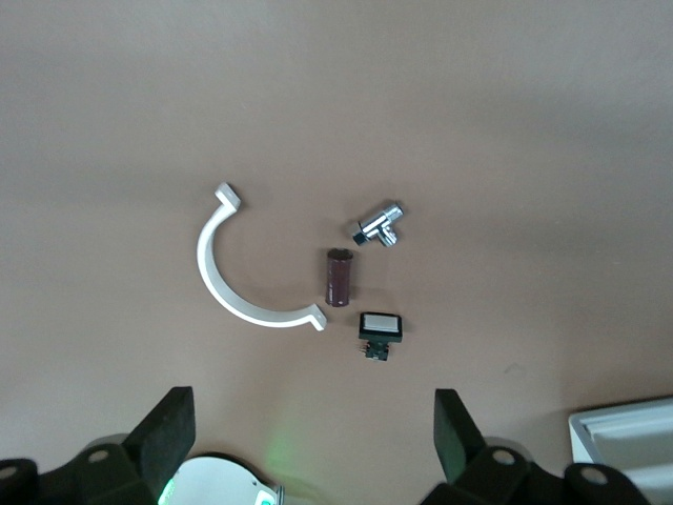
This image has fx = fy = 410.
[request] Would the tool's pointing direction hit within 0.05 m of the white curved clip? Return a boolean.
[reply] False
[request] How far ahead of your fingertips is the white curved clip, counting only the way the gripper faces (m)?
[reply] 0.320
